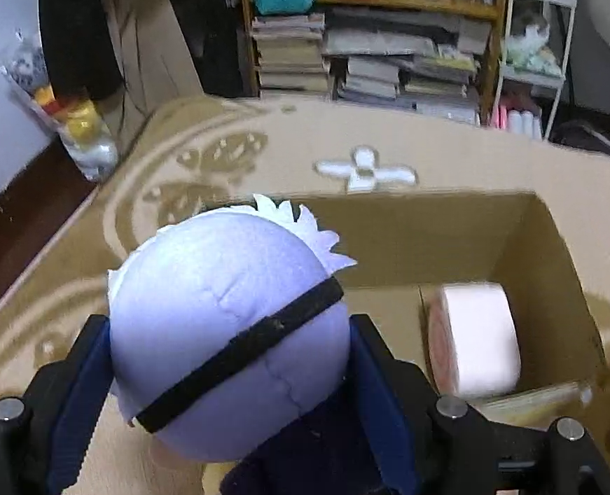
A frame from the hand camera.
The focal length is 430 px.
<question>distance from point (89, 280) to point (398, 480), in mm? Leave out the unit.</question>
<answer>384</answer>
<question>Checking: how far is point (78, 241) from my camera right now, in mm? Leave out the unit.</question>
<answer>425</answer>
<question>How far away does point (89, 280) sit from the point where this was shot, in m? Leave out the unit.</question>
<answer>0.383</answer>
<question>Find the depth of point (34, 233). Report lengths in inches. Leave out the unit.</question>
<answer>42.0</answer>
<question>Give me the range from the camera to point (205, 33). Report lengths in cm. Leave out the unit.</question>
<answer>108.5</answer>
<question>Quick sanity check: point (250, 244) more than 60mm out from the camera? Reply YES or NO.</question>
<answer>YES</answer>
